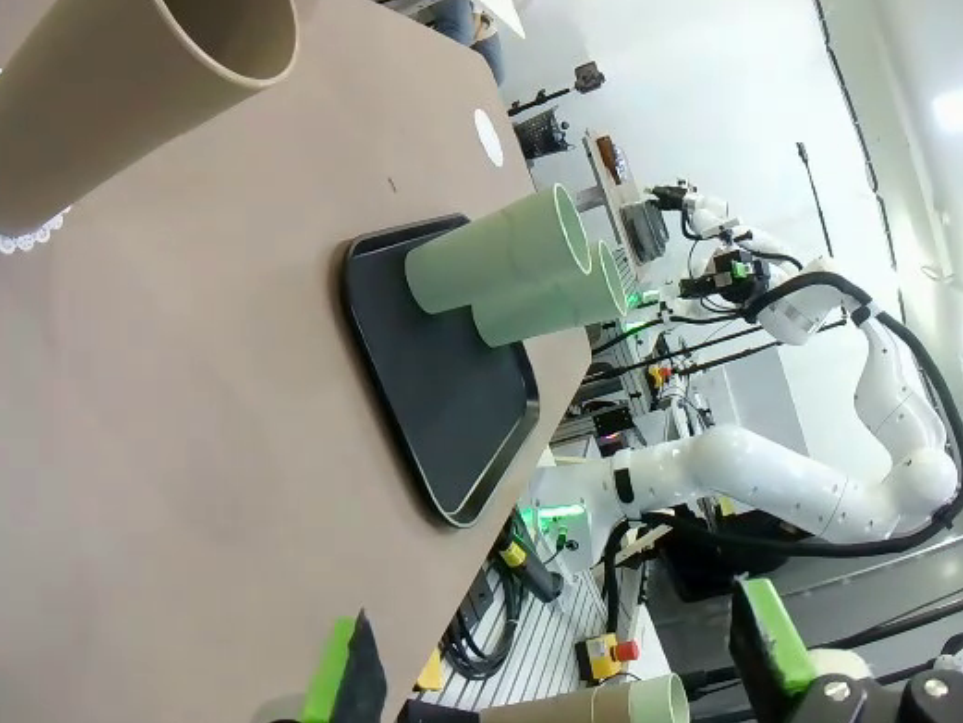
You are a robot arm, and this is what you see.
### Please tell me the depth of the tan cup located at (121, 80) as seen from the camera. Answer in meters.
0.164 meters

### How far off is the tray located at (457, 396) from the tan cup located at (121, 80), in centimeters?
49.3 centimeters

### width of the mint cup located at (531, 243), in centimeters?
7.0 centimeters

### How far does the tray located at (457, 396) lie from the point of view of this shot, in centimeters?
64.1 centimeters

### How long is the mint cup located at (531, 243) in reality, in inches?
6.7 inches

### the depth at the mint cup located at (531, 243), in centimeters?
54.7 centimeters

